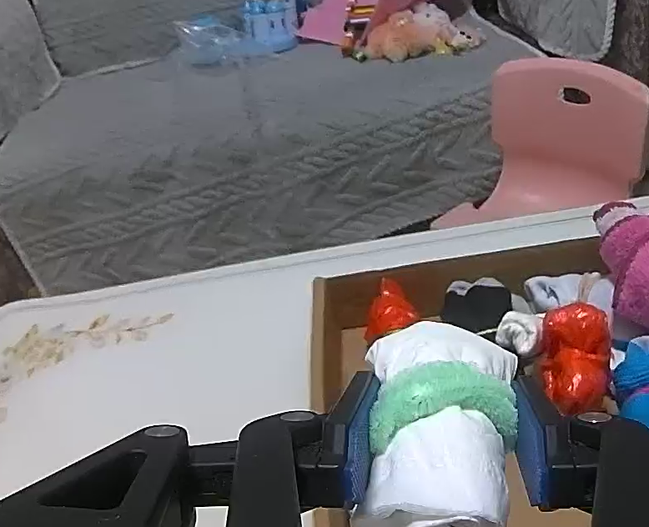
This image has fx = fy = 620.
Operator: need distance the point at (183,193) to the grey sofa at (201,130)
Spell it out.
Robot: twelve centimetres
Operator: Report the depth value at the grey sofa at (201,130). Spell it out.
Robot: one hundred thirteen centimetres
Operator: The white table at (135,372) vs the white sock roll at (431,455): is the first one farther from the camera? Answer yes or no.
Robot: yes
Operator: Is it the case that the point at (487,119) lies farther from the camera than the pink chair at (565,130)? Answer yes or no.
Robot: yes
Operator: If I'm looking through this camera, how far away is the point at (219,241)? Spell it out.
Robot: one hundred twenty centimetres
